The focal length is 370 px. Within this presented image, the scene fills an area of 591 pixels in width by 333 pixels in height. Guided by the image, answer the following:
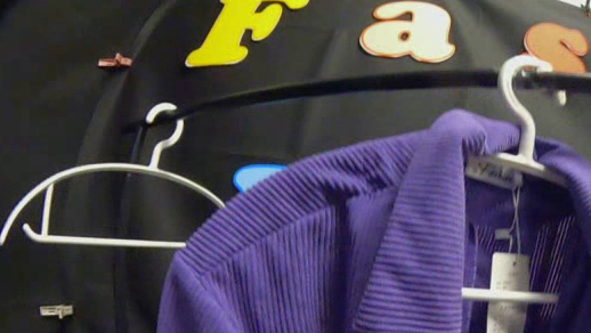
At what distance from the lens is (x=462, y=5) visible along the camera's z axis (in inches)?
34.94

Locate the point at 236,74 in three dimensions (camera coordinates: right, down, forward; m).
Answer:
(-0.172, -0.266, 0.926)

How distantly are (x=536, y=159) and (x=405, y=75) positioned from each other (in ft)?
0.401

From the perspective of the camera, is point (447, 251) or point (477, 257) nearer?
point (447, 251)

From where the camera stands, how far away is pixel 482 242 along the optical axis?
8.01 inches

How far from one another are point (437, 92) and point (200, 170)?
0.574m

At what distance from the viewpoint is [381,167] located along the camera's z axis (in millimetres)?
186

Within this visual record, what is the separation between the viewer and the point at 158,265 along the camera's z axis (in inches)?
29.32

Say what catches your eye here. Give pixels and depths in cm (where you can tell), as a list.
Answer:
- hanging purple jacket (378, 327): 13.3 cm
- empty hanger (80, 202)

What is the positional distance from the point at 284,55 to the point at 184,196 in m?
0.446

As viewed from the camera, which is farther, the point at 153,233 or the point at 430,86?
the point at 153,233

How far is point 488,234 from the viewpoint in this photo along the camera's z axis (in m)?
0.205

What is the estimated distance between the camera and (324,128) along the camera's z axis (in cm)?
80.7

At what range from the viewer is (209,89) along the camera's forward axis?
36.58 inches

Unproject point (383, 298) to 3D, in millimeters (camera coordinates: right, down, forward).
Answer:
(34, 61, 137)

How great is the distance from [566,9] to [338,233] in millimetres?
1153

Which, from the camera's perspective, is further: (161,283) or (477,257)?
(161,283)

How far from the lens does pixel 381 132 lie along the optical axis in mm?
771
